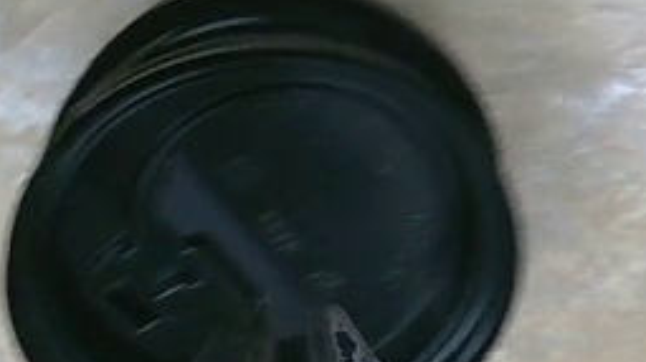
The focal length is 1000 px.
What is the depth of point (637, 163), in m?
0.216
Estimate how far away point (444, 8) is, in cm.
20.5
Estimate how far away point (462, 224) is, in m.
0.186
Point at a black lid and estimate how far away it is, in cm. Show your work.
Pixel: (269, 140)
Edge pixels: (15, 215), (497, 181)
Size in pixels = sqrt((497 - 15)^2 + (215 - 181)^2) = 483 px
Physical size ≈ 8.8 cm
Depth = focal length * physical size / size in pixels = 1000 * 8.8 / 483 = 18.2 cm
